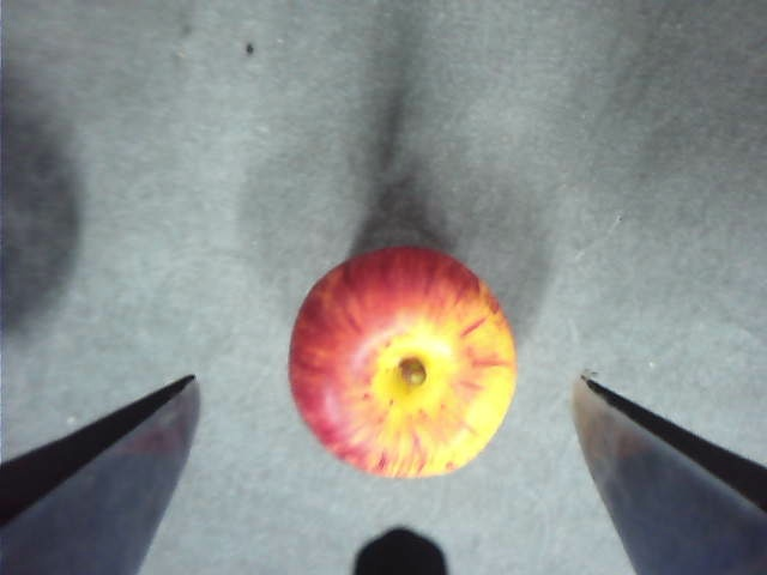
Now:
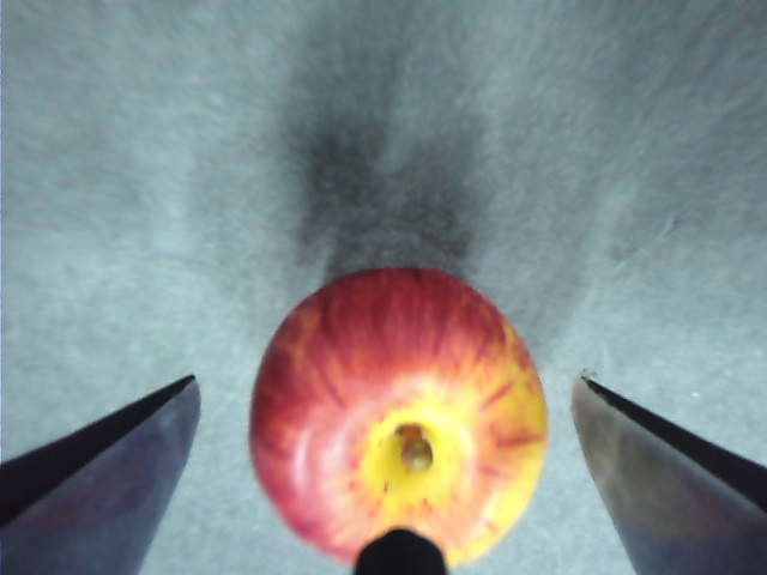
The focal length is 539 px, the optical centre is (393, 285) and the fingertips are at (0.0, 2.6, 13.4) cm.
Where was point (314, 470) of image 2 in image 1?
[337, 382]
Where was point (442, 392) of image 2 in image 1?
[431, 323]
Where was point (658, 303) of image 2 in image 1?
[613, 285]
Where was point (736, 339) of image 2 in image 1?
[681, 315]
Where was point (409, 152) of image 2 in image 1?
[410, 166]
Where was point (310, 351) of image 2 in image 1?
[336, 294]
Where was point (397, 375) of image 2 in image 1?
[398, 310]
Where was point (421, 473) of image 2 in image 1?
[417, 390]
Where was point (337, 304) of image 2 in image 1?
[355, 264]
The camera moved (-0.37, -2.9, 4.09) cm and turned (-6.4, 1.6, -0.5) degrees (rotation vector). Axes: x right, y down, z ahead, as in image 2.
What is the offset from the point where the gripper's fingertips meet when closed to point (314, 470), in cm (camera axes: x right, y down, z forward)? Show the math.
Same point in image 1: (337, 382)
Lens distortion: small
With the camera's turn undone = (337, 382) rotated by (6.4, -1.6, 0.5) degrees = (322, 320)
Disparity in y = 320 - 470 = -150 px
Pixels from centre = 320 - 285 = 35 px
Depth = (focal length * move down - pixels from centre * move ahead) / disparity = (539 * (-2.9) - 35 * 4.09) / (-150) = (-1563.1 - 143.15) / (-150) = -1706.25 / (-150) = 11.4 cm
Right of the camera = (x - centre x) * depth / focal length = (314 - 393) * 11.4 / 539 = -1.7 cm
Down from the camera = (y - centre y) * depth / focal length = (470 - 285) * 11.4 / 539 = 3.9 cm
From the fingertips = (right, down, depth) - fingertips = (-1.7, 3.9, 11.4) - (0.0, 2.6, 13.4) = (-1.7, 1.3, -2.0) cm
Would closing now pinch that exact spot? yes
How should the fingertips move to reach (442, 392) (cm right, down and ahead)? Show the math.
Same point in image 1: (431, 323)
Lens distortion: small
With the camera's turn undone = (431, 323) rotated by (6.4, -1.6, 0.5) degrees = (416, 263)
Disparity in y = 263 - 392 = -129 px
Pixels from centre = 263 - 285 = -22 px
Depth = (focal length * move down - pixels from centre * move ahead) / disparity = (539 * (-2.9) - (-22) * 4.09) / (-129) = (-1563.1 - (-89.98)) / (-129) = -1473.12 / (-129) = 11.4 cm
Right of the camera = (x - centre x) * depth / focal length = (442 - 393) * 11.4 / 539 = 1.0 cm
Down from the camera = (y - centre y) * depth / focal length = (392 - 285) * 11.4 / 539 = 2.3 cm
From the fingertips = (right, down, depth) - fingertips = (1.0, 2.3, 11.4) - (0.0, 2.6, 13.4) = (1.0, -0.3, -2.0) cm
Would closing now pinch that exact spot? maybe
